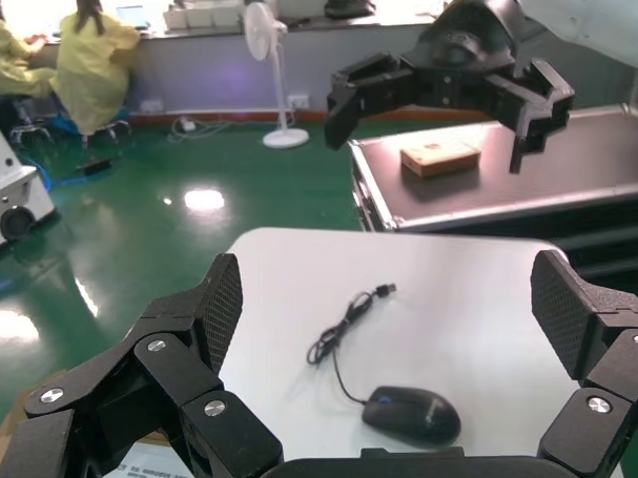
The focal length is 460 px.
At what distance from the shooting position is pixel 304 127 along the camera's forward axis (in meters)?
3.843

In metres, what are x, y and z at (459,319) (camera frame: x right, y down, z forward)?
(0.211, 0.121, 0.669)

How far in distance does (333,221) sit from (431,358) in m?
2.019

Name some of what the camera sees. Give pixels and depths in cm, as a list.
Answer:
- black flight case (561, 173): 138.9 cm
- mouse (413, 414): 50.8 cm

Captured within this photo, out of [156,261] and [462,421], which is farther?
[156,261]

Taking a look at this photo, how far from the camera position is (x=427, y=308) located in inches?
27.36

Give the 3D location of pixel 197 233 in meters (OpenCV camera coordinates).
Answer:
(-0.652, -0.028, 2.528)

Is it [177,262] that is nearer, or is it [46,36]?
[177,262]

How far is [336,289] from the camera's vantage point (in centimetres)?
74.9

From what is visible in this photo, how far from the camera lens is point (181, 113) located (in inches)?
156.90

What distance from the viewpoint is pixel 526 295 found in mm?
703

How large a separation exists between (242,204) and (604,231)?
1997 mm

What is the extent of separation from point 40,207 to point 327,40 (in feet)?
7.249

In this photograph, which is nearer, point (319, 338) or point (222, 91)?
point (319, 338)

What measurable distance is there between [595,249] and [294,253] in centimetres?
105.9

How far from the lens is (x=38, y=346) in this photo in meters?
1.875

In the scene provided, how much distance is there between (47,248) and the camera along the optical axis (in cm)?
245.5

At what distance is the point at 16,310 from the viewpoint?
205.7 centimetres
